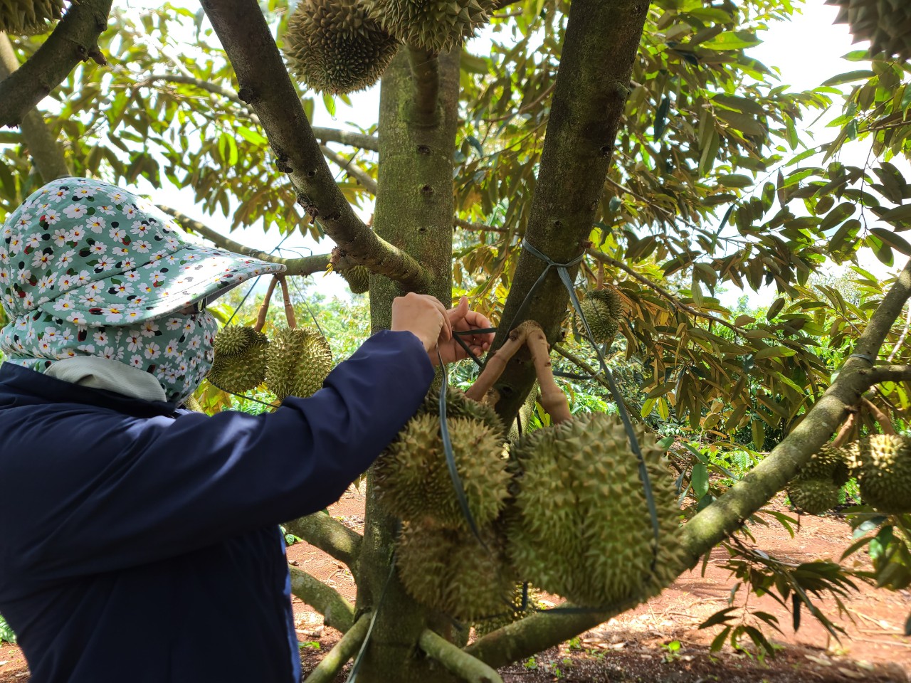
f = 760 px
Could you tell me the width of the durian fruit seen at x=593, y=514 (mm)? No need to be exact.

196

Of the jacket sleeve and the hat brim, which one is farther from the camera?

hat brim

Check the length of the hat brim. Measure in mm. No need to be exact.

301

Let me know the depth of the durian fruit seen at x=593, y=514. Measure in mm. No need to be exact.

843

